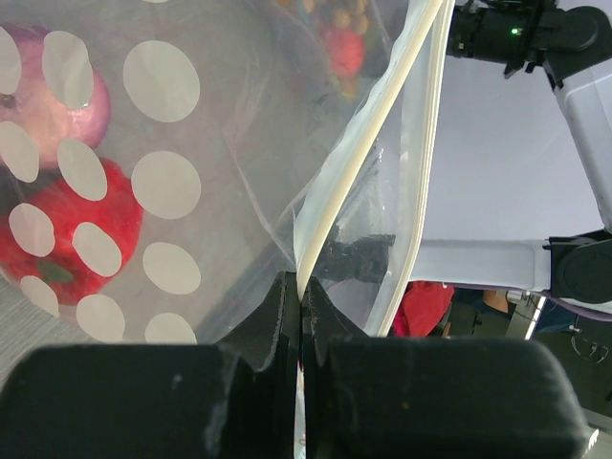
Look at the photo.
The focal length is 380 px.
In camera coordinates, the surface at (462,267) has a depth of 0.477 m.
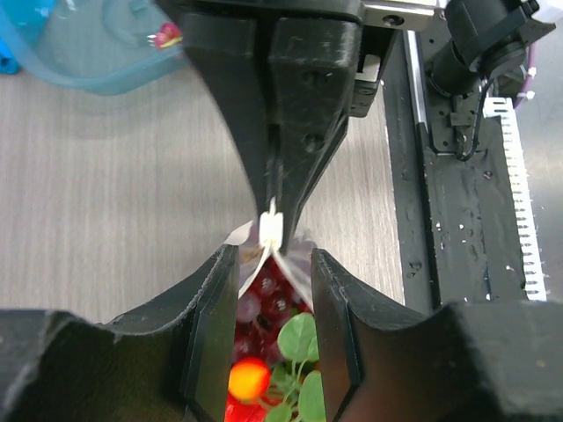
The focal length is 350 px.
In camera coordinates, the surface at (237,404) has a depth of 0.210 m.
